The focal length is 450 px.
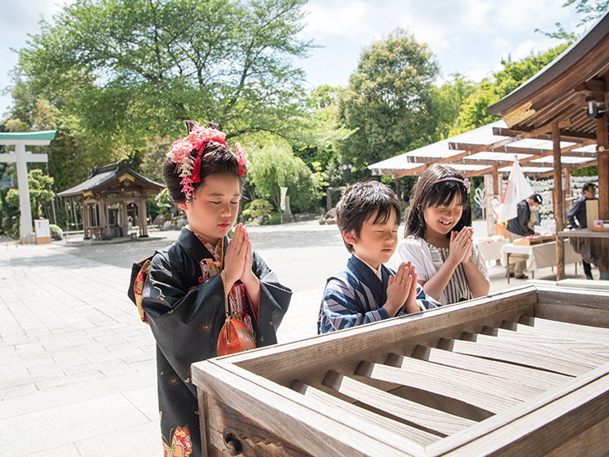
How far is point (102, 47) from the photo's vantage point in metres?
14.7

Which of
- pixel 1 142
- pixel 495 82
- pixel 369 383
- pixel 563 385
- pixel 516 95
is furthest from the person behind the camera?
pixel 495 82

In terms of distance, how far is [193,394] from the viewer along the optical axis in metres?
1.48

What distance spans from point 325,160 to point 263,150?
6702mm

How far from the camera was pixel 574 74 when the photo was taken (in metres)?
5.25

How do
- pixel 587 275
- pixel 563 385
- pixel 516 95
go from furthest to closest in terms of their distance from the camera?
pixel 587 275, pixel 516 95, pixel 563 385

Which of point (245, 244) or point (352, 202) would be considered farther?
point (352, 202)

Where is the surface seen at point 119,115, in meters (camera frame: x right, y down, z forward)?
(-6.24, -3.81, 15.19)

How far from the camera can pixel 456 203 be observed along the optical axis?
6.60 feet

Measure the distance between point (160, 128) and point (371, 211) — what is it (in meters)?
15.6

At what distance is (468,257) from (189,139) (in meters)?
1.30

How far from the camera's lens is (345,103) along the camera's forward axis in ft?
94.6

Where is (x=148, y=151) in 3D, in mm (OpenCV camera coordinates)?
(-10812, -5298, 31177)

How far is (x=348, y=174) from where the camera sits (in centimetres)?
3244

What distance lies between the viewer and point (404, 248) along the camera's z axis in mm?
2087

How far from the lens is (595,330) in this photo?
124 centimetres

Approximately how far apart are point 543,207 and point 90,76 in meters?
16.5

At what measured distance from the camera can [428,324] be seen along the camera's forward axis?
1164 millimetres

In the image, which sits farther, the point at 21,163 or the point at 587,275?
the point at 21,163

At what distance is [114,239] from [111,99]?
825cm

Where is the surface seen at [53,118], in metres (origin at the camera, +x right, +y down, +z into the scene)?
(-16.68, -7.32, 29.78)

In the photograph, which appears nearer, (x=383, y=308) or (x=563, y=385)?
(x=563, y=385)

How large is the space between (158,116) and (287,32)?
216 inches
